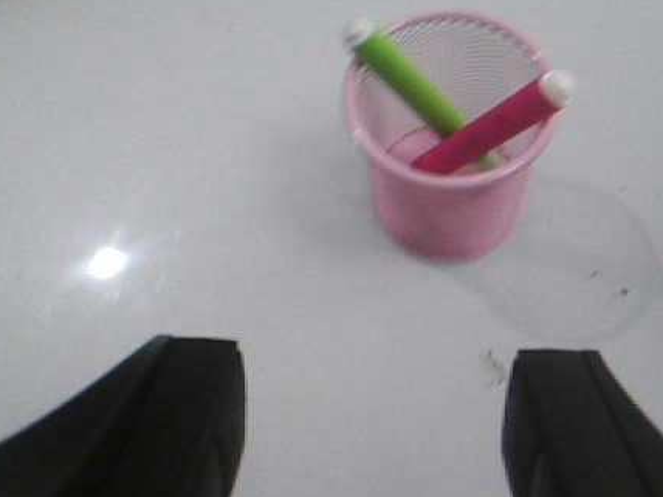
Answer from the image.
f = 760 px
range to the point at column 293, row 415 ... 0.369 m
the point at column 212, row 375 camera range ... 0.106 m
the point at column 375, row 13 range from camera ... 0.445 m
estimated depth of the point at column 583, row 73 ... 0.414 m
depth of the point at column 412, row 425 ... 0.360 m
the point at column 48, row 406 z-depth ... 0.385 m
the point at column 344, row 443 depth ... 0.361 m
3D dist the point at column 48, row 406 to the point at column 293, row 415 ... 0.120 m
